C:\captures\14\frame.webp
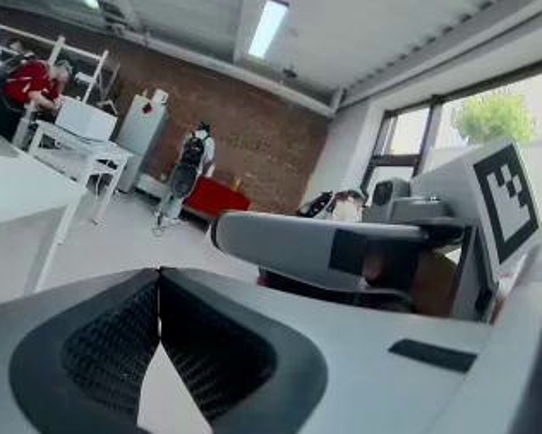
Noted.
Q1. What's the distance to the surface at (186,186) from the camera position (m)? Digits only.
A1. 3.55

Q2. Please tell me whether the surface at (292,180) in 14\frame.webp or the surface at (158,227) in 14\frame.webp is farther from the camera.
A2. surface at (292,180) in 14\frame.webp

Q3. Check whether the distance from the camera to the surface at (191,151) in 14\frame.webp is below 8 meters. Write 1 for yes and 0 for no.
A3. 1

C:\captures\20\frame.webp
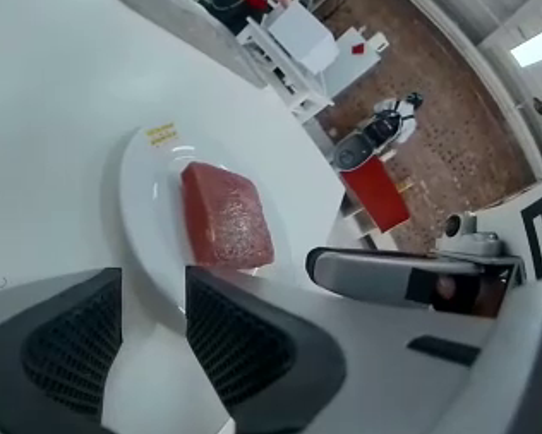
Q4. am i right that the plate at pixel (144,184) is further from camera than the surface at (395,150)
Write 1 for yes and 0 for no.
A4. 0

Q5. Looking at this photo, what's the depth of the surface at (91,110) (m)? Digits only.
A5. 0.12

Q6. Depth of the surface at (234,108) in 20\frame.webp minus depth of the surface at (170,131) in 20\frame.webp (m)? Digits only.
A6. 0.15

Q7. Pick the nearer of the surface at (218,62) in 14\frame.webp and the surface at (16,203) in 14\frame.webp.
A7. surface at (16,203) in 14\frame.webp

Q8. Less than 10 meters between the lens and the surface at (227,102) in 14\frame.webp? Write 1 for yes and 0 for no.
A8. 1

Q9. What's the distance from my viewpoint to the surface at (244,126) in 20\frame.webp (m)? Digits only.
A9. 0.32

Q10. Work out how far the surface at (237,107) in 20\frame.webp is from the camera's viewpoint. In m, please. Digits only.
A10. 0.33

